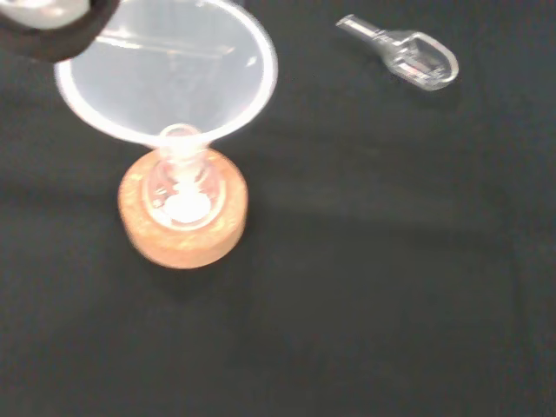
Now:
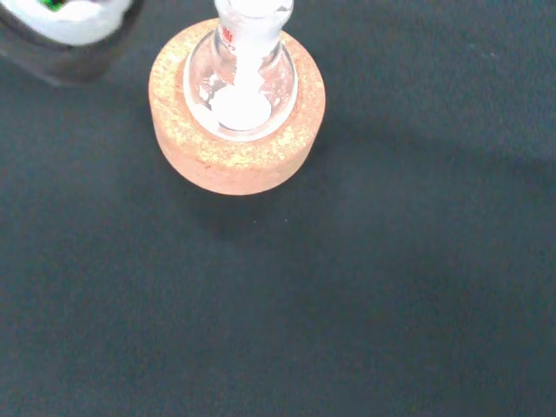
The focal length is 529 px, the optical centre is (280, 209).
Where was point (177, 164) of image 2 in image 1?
[143, 251]
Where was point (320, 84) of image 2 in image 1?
[242, 186]
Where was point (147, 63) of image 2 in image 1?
[119, 178]
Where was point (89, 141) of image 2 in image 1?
[79, 239]
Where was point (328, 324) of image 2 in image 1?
[260, 358]
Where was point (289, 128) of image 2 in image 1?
[221, 218]
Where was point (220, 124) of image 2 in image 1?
[172, 220]
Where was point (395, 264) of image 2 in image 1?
[309, 310]
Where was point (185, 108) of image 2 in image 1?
[146, 211]
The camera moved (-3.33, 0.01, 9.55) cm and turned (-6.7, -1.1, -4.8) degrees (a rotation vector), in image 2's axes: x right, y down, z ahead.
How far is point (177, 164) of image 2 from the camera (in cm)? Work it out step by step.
Match in image 1: (143, 251)
Lens distortion: small
With the camera's turn undone = (143, 251) rotated by (6.7, 1.1, 4.8) degrees = (154, 178)
Disparity in x = 154 - 177 = -23 px
Pixels from centre = 154 - 280 = -126 px
Depth = (focal length · move right - pixels from centre · move ahead) / disparity = (529 · (-3.33) - (-126) · 9.55) / (-23) = (-1761.57 - (-1203.3)) / (-23) = -558.27 / (-23) = 24.3 cm
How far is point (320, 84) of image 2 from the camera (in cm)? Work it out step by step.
Match in image 1: (242, 186)
Lens distortion: small
With the camera's turn undone = (242, 186) rotated by (6.7, 1.1, 4.8) degrees = (256, 121)
Disparity in x = 256 - 320 = -64 px
Pixels from centre = 256 - 280 = -24 px
Depth = (focal length · move right - pixels from centre · move ahead) / disparity = (529 · (-3.33) - (-24) · 9.55) / (-64) = (-1761.57 - (-229.2)) / (-64) = -1532.37 / (-64) = 23.9 cm
